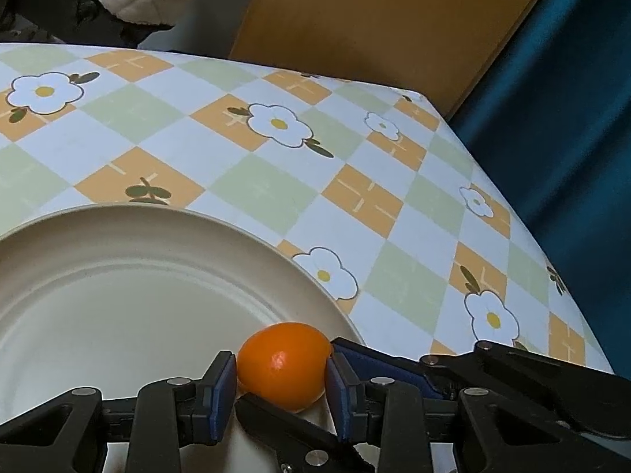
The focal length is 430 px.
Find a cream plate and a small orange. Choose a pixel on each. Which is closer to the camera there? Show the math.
Cream plate: at (116, 299), depth ≈ 18.1 cm
Small orange: at (280, 364), depth ≈ 15.9 cm
Comparison: 15.9 < 18.1
Closer: small orange
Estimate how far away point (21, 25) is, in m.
0.928
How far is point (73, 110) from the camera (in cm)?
25.2
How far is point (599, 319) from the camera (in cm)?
41.0
